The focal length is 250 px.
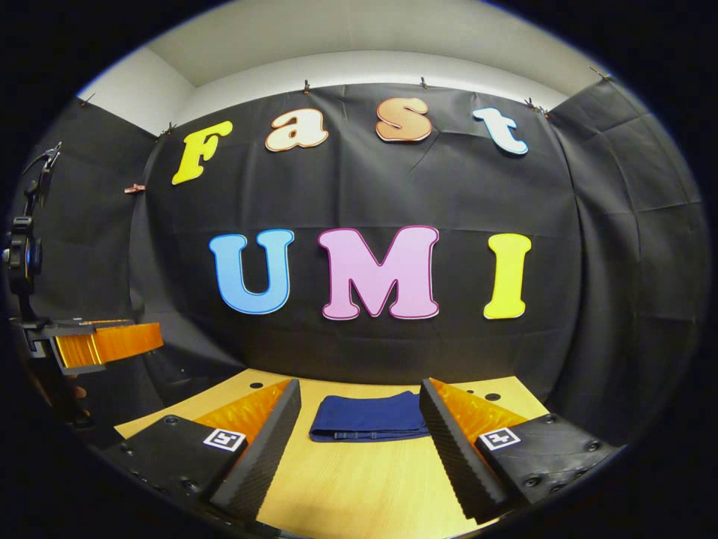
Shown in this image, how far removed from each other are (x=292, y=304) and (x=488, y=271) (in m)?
0.660

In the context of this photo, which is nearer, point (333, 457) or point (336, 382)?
point (333, 457)

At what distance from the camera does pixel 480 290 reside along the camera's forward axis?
70.3 cm

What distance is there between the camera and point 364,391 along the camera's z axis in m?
0.752

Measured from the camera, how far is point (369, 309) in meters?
0.740

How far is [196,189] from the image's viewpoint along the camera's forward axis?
32.15 inches

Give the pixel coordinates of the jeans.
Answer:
[369, 416]

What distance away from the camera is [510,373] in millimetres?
686

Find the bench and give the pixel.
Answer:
[360, 494]

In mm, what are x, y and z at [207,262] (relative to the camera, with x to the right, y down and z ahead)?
(-595, -35, 817)

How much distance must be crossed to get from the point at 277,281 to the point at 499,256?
74.3 centimetres

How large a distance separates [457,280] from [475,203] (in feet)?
0.994

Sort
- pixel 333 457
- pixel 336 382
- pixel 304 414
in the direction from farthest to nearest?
pixel 336 382
pixel 304 414
pixel 333 457

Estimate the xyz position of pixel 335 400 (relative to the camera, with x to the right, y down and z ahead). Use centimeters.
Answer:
(-7.3, 47.4, 66.3)

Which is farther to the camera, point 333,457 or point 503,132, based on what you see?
point 503,132

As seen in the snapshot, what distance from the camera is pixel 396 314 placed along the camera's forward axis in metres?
0.728

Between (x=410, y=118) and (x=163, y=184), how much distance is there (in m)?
1.110

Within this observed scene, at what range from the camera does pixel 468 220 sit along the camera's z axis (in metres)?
0.718

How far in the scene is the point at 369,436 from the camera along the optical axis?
0.485 meters
